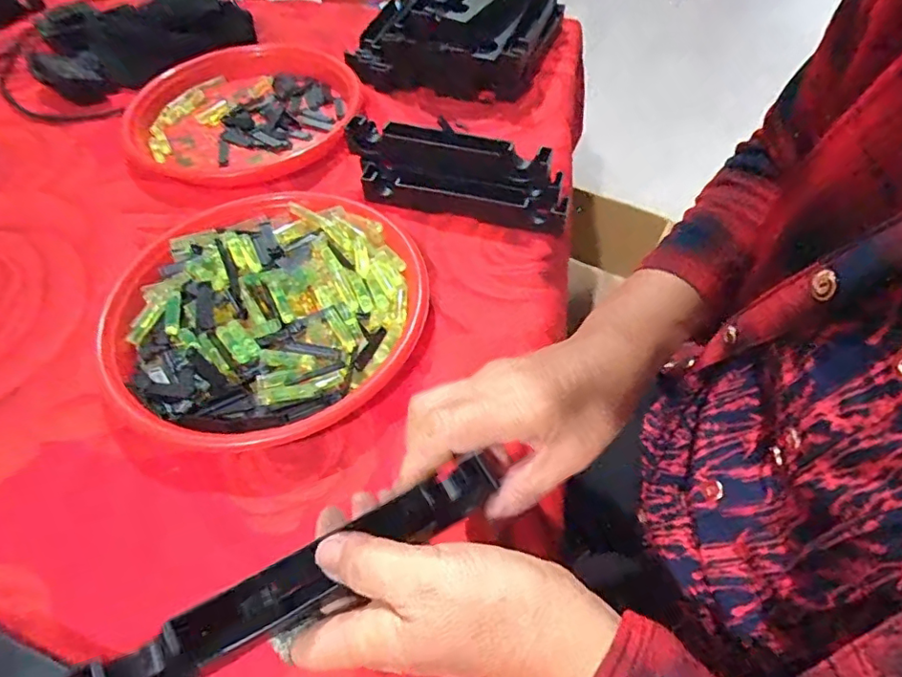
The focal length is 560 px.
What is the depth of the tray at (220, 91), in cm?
61.1
